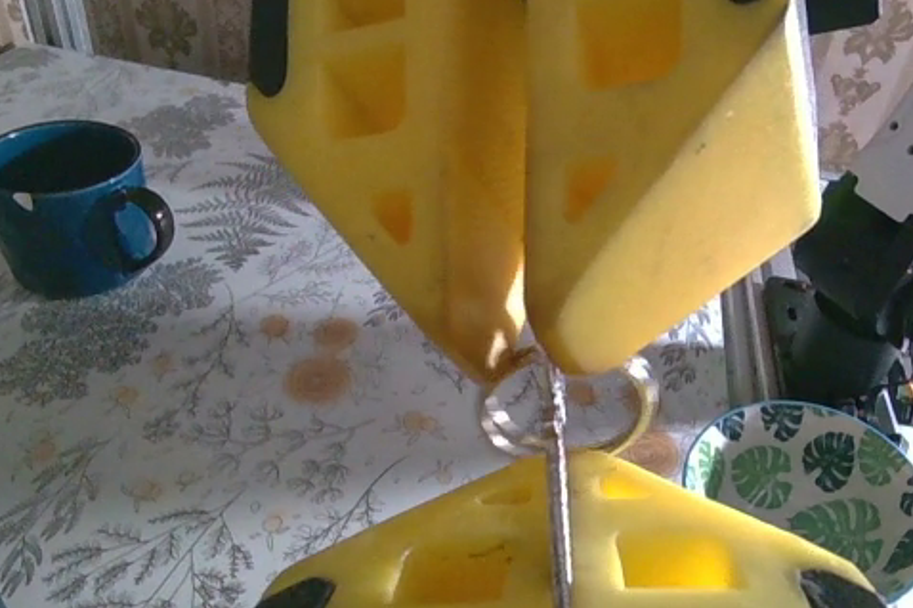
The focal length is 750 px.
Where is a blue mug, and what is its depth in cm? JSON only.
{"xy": [77, 218], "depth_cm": 43.5}
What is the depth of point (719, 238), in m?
0.07
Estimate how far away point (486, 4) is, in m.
0.09
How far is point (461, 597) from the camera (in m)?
0.07
